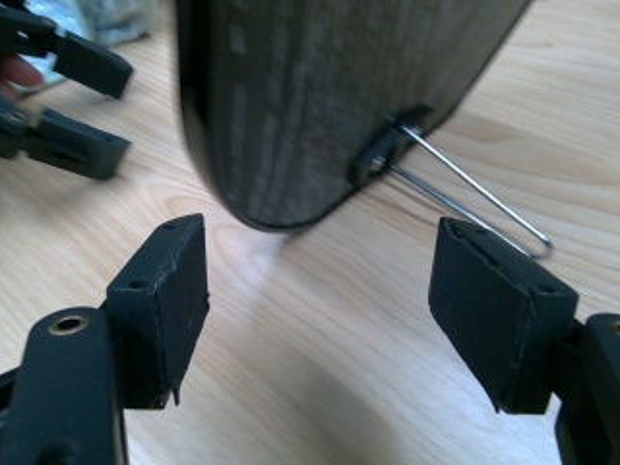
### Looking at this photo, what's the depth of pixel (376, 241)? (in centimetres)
17.3cm

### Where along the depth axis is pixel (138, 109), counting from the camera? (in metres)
0.240m

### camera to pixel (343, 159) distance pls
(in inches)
6.2in

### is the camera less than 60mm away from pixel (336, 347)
no

